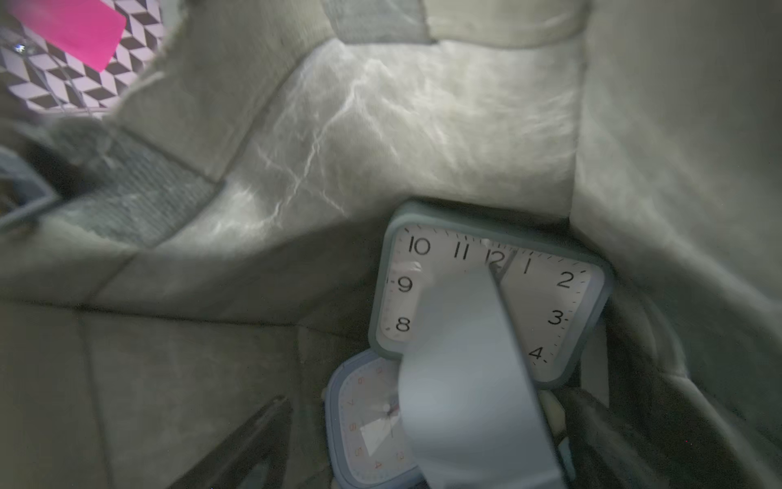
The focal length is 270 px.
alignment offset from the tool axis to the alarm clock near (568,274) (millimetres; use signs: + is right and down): (63, -34)
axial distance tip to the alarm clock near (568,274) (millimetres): 28
